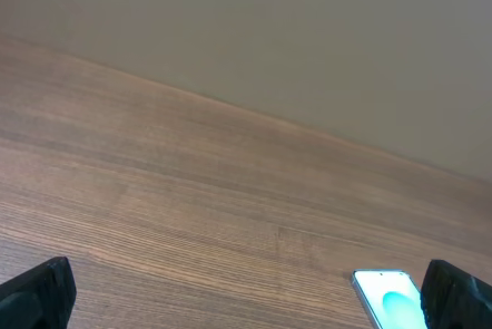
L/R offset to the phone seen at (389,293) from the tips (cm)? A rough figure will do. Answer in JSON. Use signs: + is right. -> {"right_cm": 13}
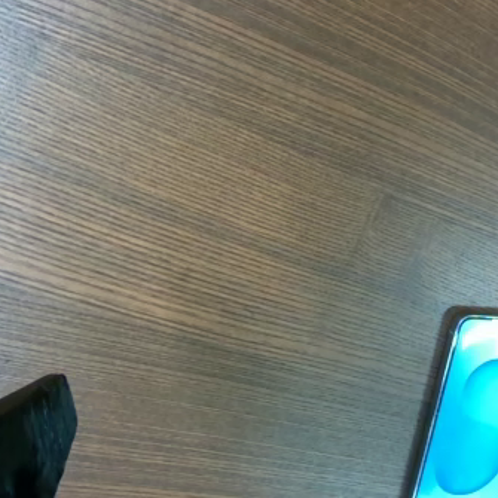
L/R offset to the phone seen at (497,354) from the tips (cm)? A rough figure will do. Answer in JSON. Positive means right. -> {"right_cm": 11}
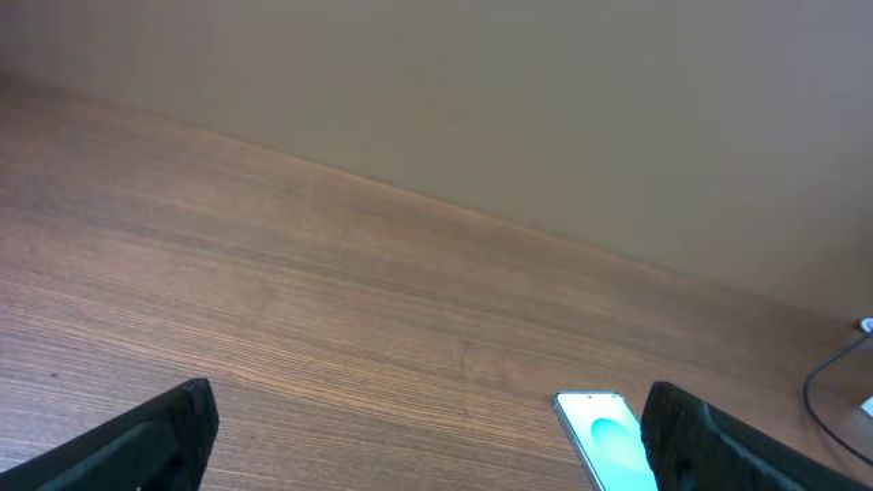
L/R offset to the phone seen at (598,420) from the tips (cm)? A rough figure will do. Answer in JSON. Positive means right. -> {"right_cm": 13}
